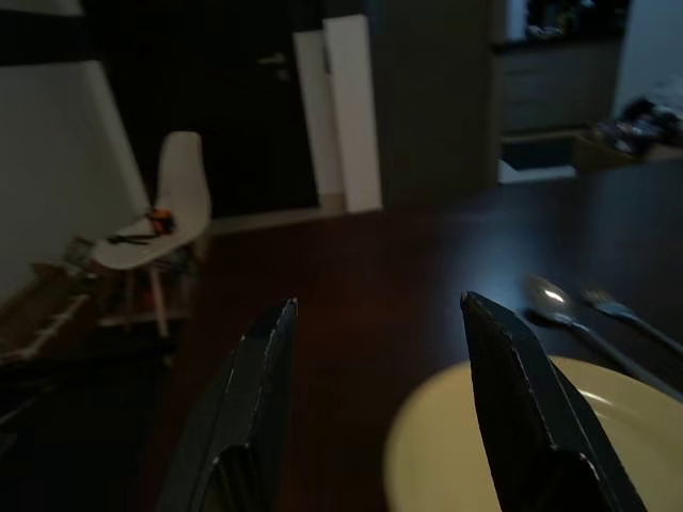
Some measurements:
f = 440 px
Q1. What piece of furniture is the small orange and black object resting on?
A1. It is resting on the seat of a white chair.

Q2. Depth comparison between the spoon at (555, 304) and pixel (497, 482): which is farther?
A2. spoon at (555, 304)

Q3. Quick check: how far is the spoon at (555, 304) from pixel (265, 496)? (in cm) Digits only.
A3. 37.0

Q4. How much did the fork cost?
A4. The photo can't show what the fork cost, so I can't tell.

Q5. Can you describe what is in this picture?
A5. A dim room is seen from behind two dark gripper fingers, with a yellow plate, a spoon and a fork on a dark table and a white chair near a dark door in the background.

